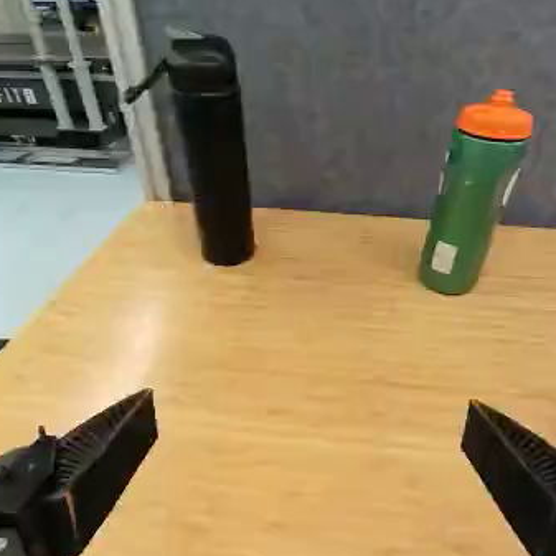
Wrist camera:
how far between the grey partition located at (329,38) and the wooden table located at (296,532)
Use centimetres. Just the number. 55.6
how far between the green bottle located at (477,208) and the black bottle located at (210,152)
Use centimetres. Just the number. 28.1
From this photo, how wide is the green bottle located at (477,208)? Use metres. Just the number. 0.068
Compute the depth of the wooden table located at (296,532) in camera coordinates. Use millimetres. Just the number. 273
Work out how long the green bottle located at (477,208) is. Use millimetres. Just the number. 212
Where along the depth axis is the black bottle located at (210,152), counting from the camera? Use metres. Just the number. 0.412
